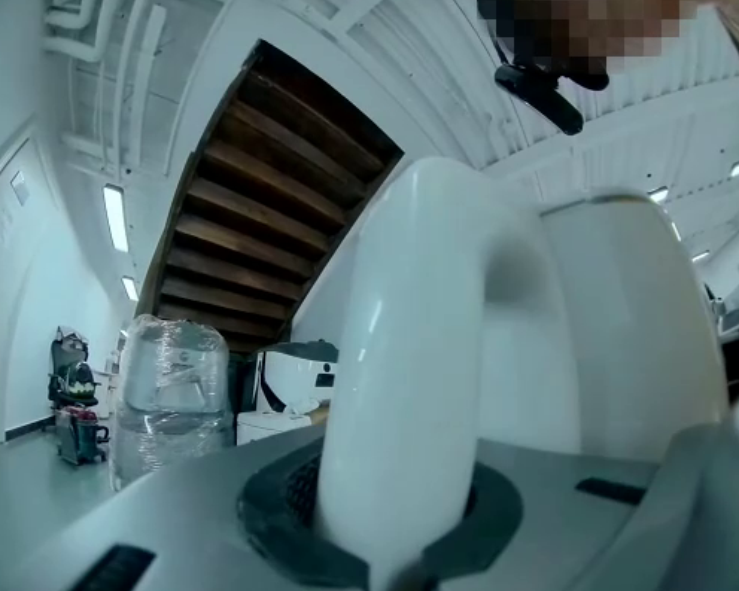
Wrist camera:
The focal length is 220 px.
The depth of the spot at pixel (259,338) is 7.5 feet.
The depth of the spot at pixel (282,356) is 4.2 feet.
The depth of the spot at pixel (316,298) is 7.5 feet.
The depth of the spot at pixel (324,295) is 7.1 feet.
